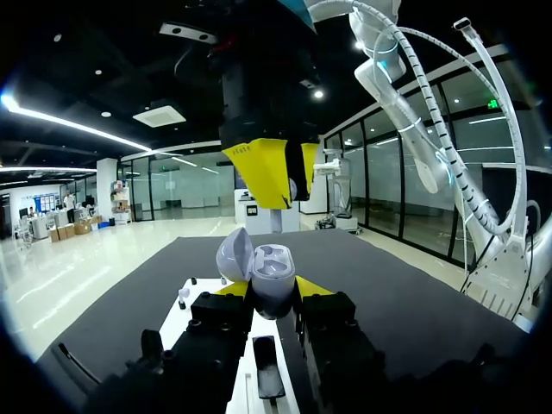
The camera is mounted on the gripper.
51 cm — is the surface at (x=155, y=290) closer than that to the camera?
yep
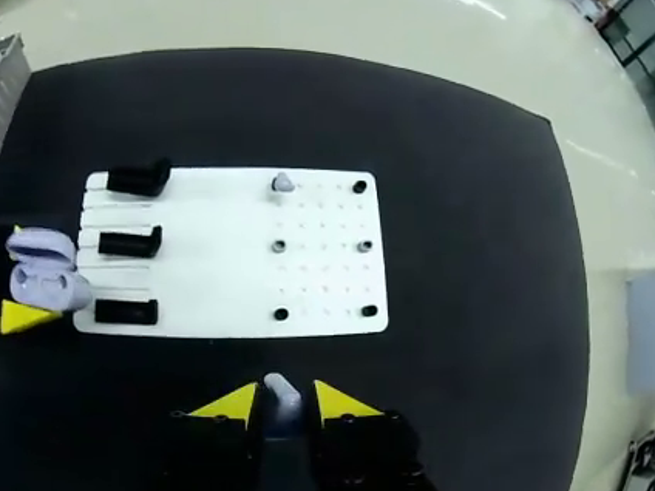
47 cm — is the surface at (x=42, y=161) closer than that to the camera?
yep
